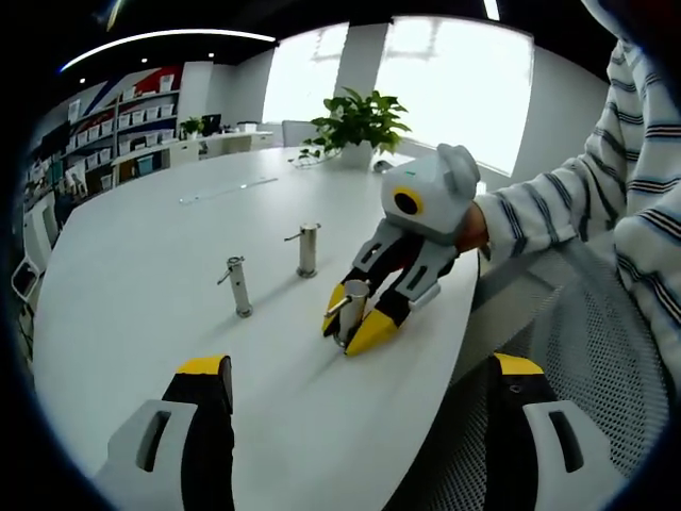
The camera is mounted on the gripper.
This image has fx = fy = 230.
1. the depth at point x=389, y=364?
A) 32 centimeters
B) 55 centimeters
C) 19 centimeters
C
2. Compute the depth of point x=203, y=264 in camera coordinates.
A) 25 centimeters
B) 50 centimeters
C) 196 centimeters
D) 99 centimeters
A
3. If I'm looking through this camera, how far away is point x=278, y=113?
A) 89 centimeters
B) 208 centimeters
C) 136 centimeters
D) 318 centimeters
D
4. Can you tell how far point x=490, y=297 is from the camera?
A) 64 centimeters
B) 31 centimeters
B
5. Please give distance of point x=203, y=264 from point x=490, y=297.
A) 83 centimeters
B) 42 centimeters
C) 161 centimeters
B
